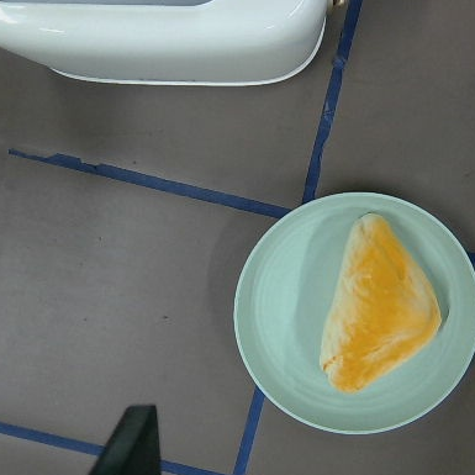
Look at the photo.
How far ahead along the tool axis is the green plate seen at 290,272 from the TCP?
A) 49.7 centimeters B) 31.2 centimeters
B) 31.2 centimeters
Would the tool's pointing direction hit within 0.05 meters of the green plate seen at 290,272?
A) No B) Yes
B) Yes
